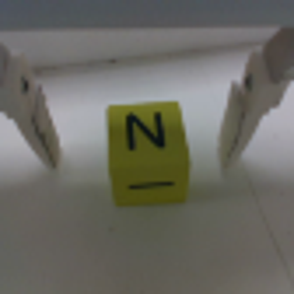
**Longest side of the yellow block — how long? Answer in millimetres. A rough figure will do. Reply in plain English.**
Roughly 44 millimetres.

**the depth at the yellow block? Answer in millimetres. A rough figure will do. Reply in plain English.**
149 millimetres or so.

**is the yellow block over 20 millimetres wide
Return a boolean.**
True

